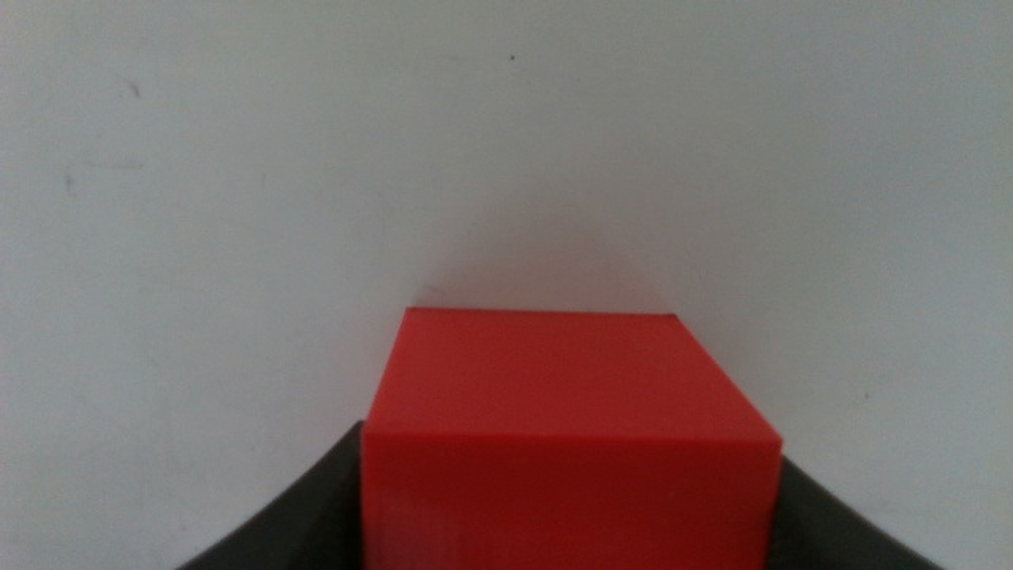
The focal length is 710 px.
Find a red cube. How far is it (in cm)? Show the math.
Location: (564, 436)
Opposite edges: (361, 438), (779, 438)
Size in pixels = 779 - 361 = 418 px
True size ~ 5.3 cm
Distance from the camera = focal length * true size / size in pixels = 710 * 5.3 / 418 = 9.0 cm
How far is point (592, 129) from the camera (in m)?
0.123
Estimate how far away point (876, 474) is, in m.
0.145
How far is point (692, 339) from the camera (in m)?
0.126
